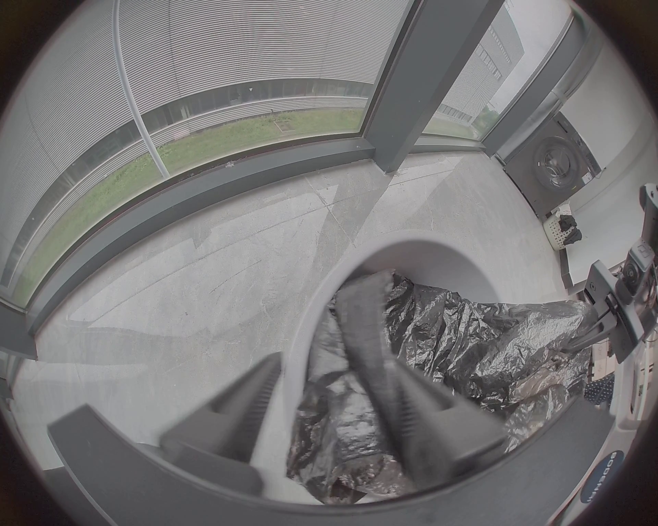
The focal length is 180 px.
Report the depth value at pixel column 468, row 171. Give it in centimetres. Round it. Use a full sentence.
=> Pixel column 468, row 171 appears at a camera distance of 76cm.
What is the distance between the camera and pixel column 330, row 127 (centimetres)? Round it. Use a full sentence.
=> From the viewpoint of this photo, pixel column 330, row 127 is 45cm away.
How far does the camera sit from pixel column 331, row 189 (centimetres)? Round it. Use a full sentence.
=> The depth of pixel column 331, row 189 is 46cm.
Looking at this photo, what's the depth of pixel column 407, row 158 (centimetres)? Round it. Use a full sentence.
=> Along the camera's viewing axis, pixel column 407, row 158 is 62cm out.
